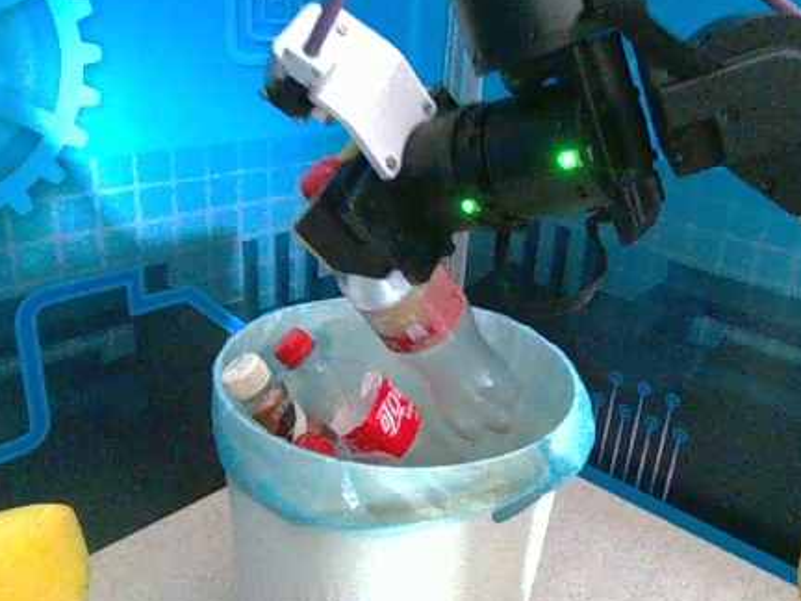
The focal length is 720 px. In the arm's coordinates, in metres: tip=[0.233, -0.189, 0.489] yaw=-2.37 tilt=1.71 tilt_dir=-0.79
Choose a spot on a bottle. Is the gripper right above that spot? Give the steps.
Bottle: at (375, 420)
Spot straight below the gripper: below the picture
Gap right in the picture ≈ -0.028 m
Gap up in the picture ≈ 0.358 m
Picture right, in the arm's axes = (cos(yaw), sin(yaw)) = (cos(-2.37), sin(-2.37)) = (-0.717, -0.697)
Picture up, in the arm's axes = (-sin(yaw), cos(yaw)) = (0.697, -0.717)
Move = gap right * picture right + gap up * picture up = -0.028 * (-0.717, -0.697) + 0.358 * (0.697, -0.717) = (0.270, -0.237) m
Goal = tip + move = (0.233, -0.189) + (0.270, -0.237) = (0.503, -0.426) m
Distance to move = sqrt(0.270^2 + (-0.237)^2) = 0.359 m
Lined up (within 0.02 m)? 0.359 >= 0.02, so no
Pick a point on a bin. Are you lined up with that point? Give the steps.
Bin: at (386, 577)
Spot straight below the gripper: below the picture
Gap right in the picture ≈ -0.011 m
Gap up in the picture ≈ 0.274 m
Picture right, in the arm's axes = (cos(yaw), sin(yaw)) = (cos(-2.37), sin(-2.37)) = (-0.717, -0.697)
Picture up, in the arm's axes = (-sin(yaw), cos(yaw)) = (0.697, -0.717)
Move = gap right * picture right + gap up * picture up = -0.011 * (-0.717, -0.697) + 0.274 * (0.697, -0.717) = (0.199, -0.189) m
Goal = tip + move = (0.233, -0.189) + (0.199, -0.189) = (0.432, -0.378) m
Distance to move = sqrt(0.199^2 + (-0.189)^2) = 0.274 m
Lined up (within 0.02 m)? 0.274 >= 0.02, so no
